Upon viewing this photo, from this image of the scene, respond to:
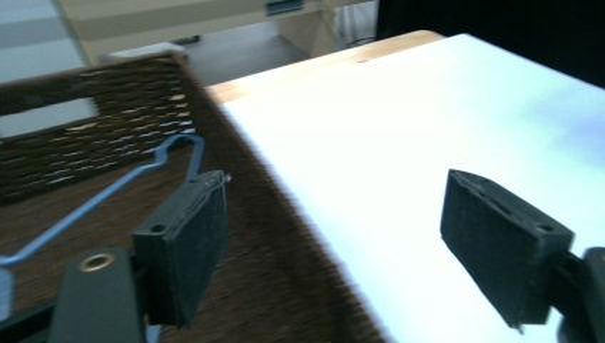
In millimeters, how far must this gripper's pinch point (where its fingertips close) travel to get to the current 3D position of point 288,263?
134

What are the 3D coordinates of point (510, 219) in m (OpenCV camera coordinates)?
(0.049, 0.011, 0.073)

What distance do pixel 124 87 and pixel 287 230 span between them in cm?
24.7

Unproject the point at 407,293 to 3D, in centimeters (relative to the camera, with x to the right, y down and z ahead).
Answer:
(8.9, 10.4, 26.2)

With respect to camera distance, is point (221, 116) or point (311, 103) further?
point (311, 103)

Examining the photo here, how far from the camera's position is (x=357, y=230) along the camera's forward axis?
0.306 metres

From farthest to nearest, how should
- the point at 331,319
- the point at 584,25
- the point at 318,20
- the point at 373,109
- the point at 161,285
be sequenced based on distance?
the point at 318,20 > the point at 584,25 > the point at 373,109 > the point at 331,319 > the point at 161,285

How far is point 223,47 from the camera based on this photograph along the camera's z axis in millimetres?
1971

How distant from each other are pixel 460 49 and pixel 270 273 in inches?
23.19

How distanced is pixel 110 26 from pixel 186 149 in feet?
3.742

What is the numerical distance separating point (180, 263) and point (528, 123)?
516mm

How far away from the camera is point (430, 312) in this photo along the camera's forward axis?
25.1cm

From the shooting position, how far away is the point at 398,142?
1.332ft

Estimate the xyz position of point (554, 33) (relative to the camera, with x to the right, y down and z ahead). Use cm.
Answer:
(63.9, -35.1, 78.1)

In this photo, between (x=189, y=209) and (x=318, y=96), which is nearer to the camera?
(x=189, y=209)

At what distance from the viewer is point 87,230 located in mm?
296

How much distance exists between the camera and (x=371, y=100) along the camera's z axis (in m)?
0.475

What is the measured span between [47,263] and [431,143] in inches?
17.00

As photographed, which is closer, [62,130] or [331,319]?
[331,319]

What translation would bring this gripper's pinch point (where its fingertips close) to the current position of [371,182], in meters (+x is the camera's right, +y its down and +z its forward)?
(0.069, 0.005, 0.240)

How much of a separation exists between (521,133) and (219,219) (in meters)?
0.468

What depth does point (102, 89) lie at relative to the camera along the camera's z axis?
30.7 cm

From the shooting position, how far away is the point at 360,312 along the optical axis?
0.477ft

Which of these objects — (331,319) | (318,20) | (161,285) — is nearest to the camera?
(161,285)

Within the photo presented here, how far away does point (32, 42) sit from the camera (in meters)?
1.035

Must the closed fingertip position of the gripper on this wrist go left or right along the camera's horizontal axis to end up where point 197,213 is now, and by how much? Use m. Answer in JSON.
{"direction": "left", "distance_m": 0.036}

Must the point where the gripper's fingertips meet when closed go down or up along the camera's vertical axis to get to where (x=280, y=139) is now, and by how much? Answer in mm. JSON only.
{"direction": "up", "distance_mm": 50}
